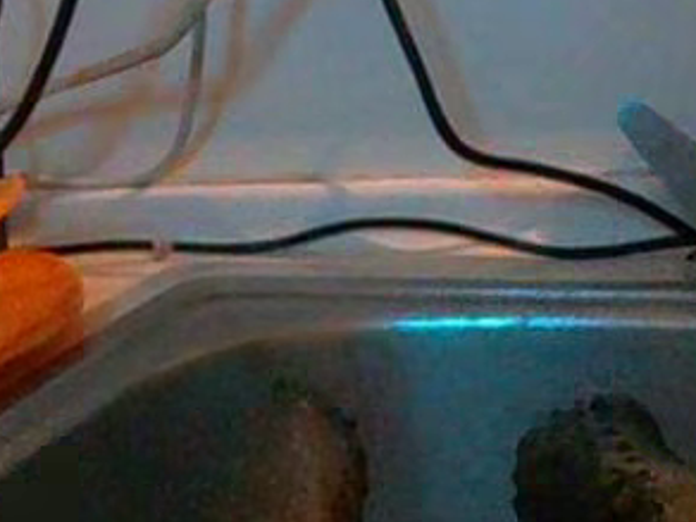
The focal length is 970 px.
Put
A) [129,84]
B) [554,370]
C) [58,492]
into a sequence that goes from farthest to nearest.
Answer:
1. [129,84]
2. [554,370]
3. [58,492]

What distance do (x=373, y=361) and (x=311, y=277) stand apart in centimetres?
6.6

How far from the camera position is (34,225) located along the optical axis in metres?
0.59

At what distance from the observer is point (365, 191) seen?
0.53m

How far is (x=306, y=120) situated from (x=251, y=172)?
4.7cm

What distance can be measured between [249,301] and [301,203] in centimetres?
9.5

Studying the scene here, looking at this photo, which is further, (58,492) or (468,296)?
(468,296)

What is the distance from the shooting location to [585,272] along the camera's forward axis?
465 millimetres

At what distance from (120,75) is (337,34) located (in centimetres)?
13.1

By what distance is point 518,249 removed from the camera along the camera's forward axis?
49.1cm

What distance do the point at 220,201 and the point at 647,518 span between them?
49.4 cm

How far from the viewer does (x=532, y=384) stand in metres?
0.42

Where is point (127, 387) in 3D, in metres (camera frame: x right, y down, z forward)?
(-0.089, 0.051, 0.381)

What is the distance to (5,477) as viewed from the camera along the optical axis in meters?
0.31

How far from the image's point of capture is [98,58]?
546mm

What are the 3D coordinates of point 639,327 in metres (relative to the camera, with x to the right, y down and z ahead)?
(0.127, 0.029, 0.402)

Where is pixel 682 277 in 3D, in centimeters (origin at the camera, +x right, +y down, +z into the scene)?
(16.1, 0.8, 44.6)

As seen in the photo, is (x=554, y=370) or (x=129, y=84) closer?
(x=554, y=370)

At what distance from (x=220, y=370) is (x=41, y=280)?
105 millimetres

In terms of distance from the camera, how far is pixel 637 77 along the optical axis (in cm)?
47.1

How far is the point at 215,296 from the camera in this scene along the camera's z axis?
468 mm

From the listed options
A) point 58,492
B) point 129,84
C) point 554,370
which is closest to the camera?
point 58,492

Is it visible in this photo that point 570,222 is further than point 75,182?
No
